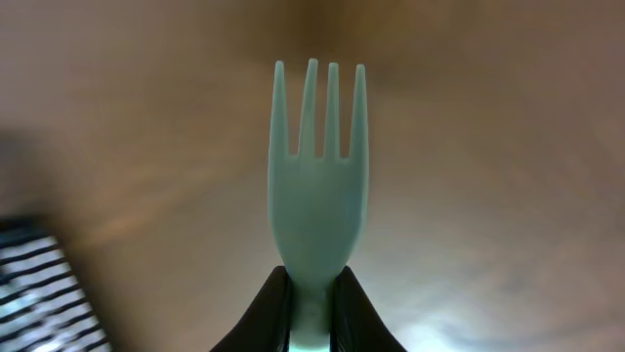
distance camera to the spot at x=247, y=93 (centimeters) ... 24
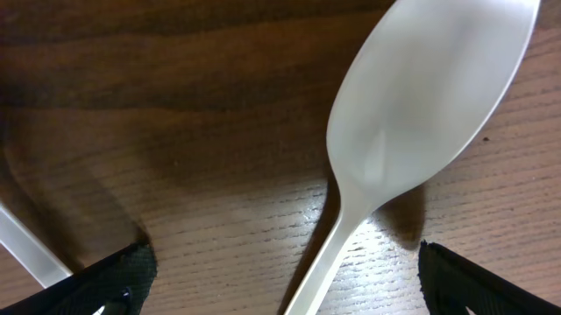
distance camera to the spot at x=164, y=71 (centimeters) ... 7
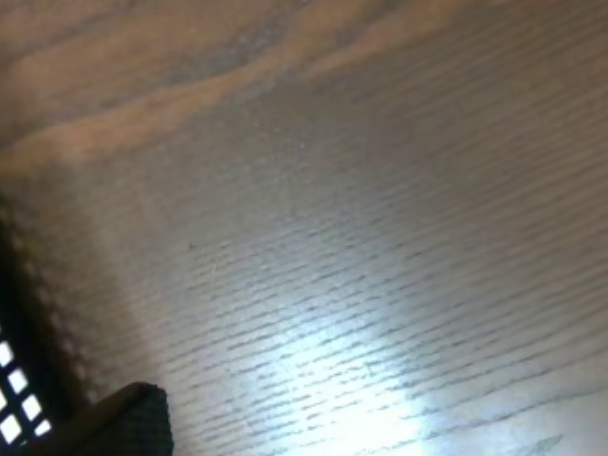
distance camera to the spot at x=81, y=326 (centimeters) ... 27
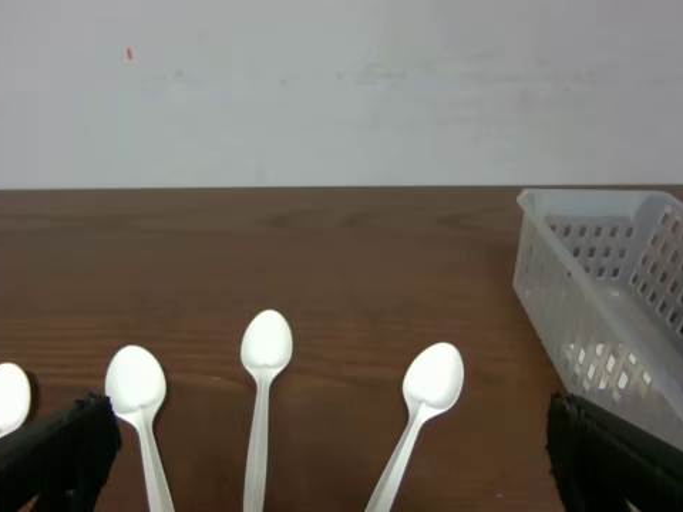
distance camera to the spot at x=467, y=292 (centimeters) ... 42
